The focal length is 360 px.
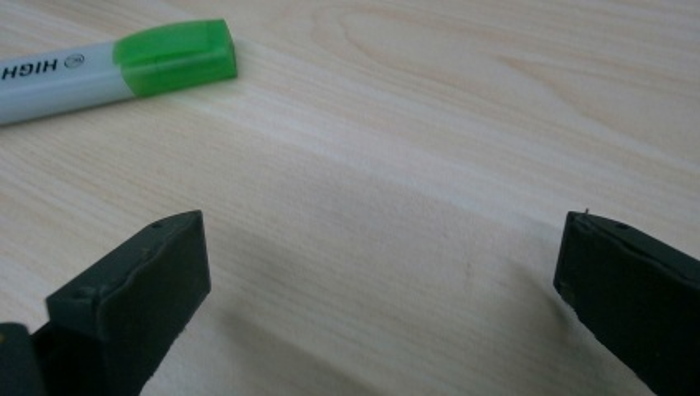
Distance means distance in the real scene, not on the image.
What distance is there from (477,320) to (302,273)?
51 millimetres

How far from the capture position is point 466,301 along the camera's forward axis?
0.328 ft

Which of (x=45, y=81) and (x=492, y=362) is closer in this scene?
(x=492, y=362)

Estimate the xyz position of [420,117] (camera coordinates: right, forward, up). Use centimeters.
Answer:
(2.6, 13.0, 2.9)

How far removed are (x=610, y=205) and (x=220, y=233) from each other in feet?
0.401

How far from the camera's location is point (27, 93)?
128 millimetres

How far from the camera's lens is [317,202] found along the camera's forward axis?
0.116 meters

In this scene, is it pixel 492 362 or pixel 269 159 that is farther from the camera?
pixel 269 159

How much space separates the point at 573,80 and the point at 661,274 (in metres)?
0.100

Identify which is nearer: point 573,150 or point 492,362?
point 492,362

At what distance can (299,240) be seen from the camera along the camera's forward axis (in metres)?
0.111

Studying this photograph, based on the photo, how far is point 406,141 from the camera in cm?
12.6

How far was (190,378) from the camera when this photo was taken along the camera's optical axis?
94 mm

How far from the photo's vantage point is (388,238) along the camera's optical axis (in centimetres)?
11.0

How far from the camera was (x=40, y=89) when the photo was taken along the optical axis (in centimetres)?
12.9

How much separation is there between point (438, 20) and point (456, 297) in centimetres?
11.8

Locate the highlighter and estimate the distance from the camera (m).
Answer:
[108, 68], 0.131 m

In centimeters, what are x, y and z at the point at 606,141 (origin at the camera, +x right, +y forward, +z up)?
(8.8, 12.2, 1.9)
